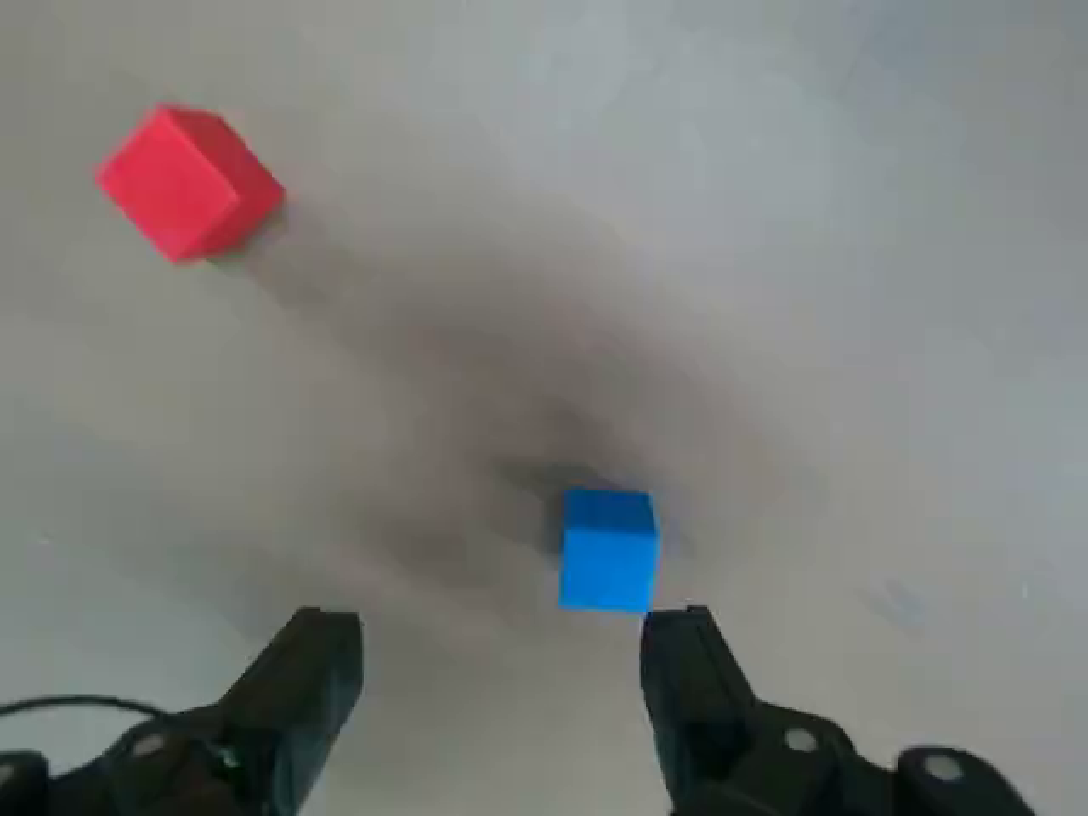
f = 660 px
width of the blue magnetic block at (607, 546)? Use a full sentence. The width of the blue magnetic block at (607, 546) is 37 mm.
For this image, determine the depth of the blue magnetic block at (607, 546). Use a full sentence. As far as I can tell, the blue magnetic block at (607, 546) is 245 mm from the camera.
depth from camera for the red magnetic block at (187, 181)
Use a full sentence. The estimated depth of the red magnetic block at (187, 181) from the camera is 202 mm.
